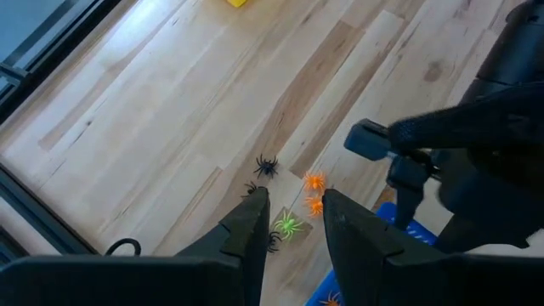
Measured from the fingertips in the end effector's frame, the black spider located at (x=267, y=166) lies 1.9 centimetres left, 7.8 centimetres down and 23.0 centimetres forward.
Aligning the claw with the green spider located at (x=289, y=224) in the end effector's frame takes 0.8 centimetres right and 13.5 centimetres down.
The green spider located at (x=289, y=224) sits 22.9 centimetres from the gripper's fingertips.
